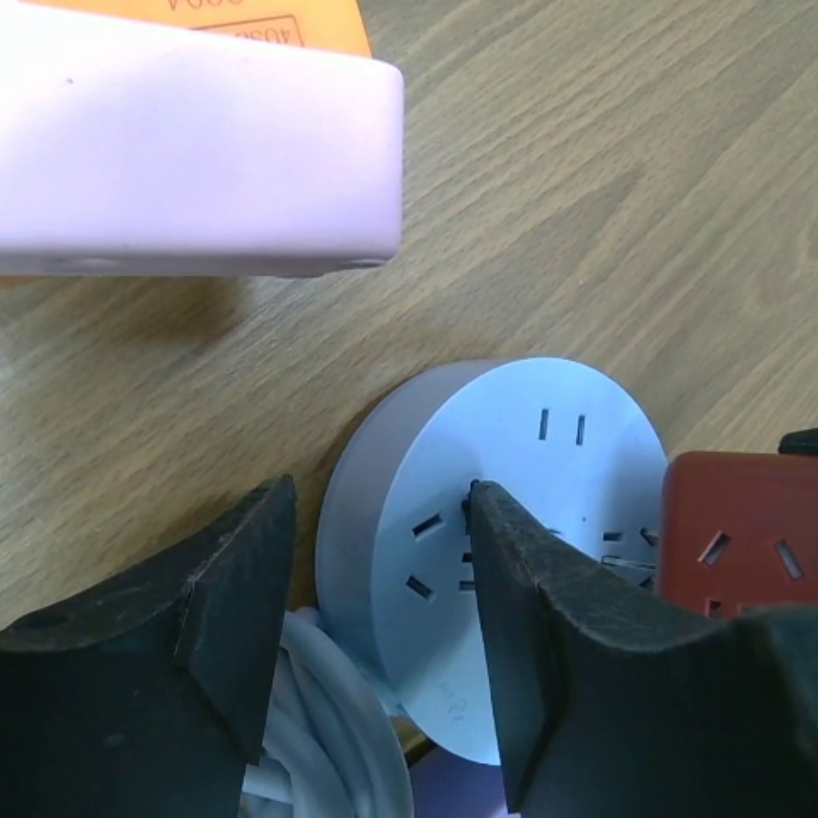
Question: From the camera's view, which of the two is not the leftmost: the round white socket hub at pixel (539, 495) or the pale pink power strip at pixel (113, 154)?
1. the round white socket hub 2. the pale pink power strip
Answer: 1. the round white socket hub

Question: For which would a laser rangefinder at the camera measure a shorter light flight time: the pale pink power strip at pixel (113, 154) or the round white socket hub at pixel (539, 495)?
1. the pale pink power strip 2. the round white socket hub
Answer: 1. the pale pink power strip

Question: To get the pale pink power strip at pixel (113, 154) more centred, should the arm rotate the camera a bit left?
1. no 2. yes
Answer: 2. yes

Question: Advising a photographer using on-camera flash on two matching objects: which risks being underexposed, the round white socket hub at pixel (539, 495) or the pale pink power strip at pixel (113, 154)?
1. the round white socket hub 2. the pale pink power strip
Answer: 1. the round white socket hub

